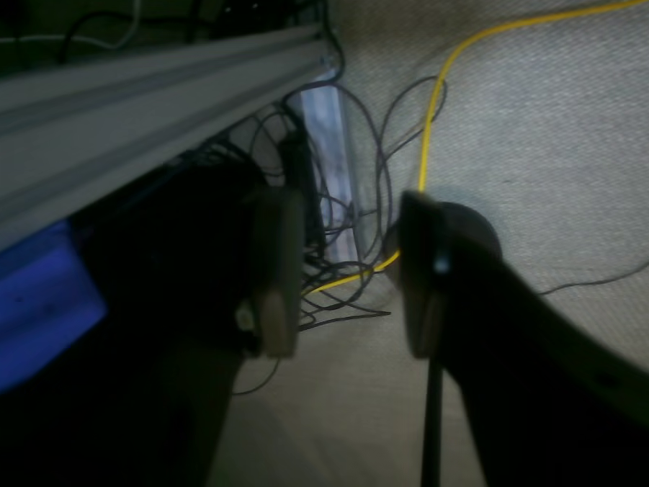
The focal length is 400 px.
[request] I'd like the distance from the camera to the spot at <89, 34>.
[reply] 64.6 cm
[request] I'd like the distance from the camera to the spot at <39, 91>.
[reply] 17.7 cm
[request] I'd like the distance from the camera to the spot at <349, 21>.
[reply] 53.1 cm
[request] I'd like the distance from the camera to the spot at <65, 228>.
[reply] 18.1 cm
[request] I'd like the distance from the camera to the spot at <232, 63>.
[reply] 30.9 cm
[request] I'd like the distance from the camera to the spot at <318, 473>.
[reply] 121.6 cm
